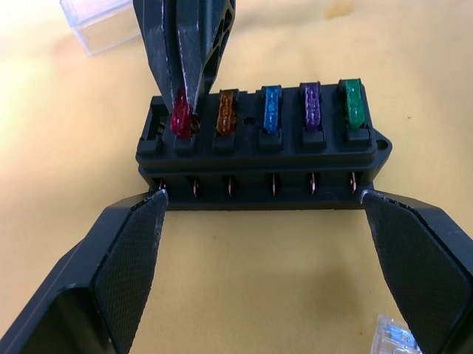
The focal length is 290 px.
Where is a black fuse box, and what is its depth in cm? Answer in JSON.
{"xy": [245, 169], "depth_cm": 11.4}
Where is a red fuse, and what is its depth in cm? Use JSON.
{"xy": [181, 119], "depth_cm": 10.9}
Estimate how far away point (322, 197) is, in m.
0.119
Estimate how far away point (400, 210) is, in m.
0.078
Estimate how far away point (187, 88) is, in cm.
11.0
